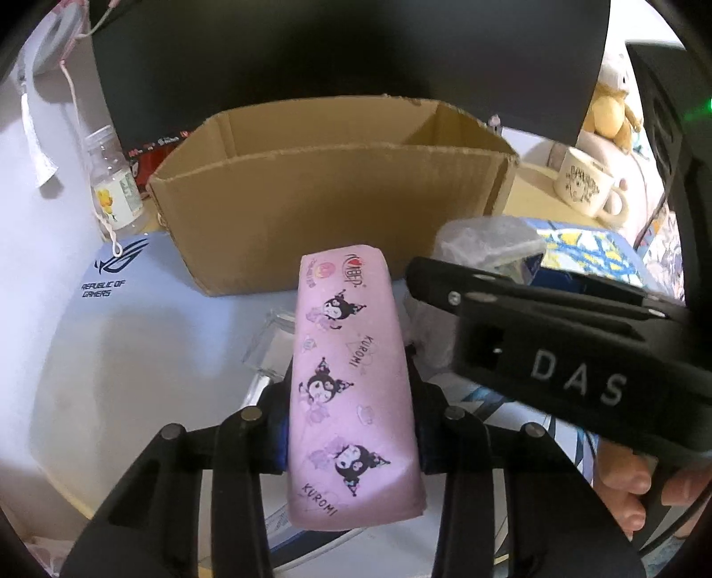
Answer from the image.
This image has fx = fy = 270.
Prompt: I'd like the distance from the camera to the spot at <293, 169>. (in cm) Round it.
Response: 12 cm.

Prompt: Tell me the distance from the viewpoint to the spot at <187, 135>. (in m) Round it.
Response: 0.22 m.

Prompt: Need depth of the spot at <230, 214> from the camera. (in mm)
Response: 137 mm.

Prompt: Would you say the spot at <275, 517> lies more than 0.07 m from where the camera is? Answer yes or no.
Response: Yes.

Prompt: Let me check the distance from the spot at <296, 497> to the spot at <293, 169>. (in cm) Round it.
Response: 13 cm.

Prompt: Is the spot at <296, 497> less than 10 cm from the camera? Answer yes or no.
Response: Yes.

